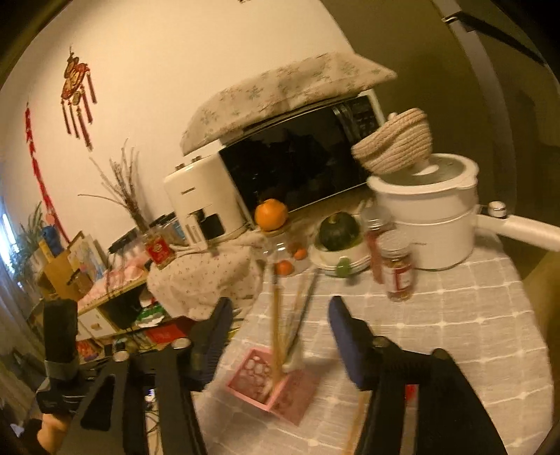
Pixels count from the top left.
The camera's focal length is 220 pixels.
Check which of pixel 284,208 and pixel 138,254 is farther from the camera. pixel 138,254
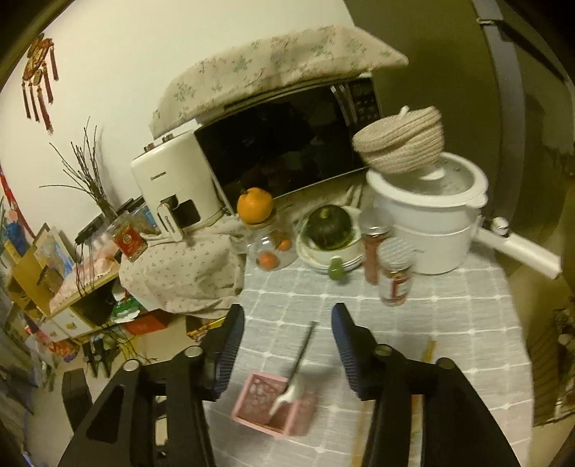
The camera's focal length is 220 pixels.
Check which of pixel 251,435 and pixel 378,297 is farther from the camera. pixel 378,297
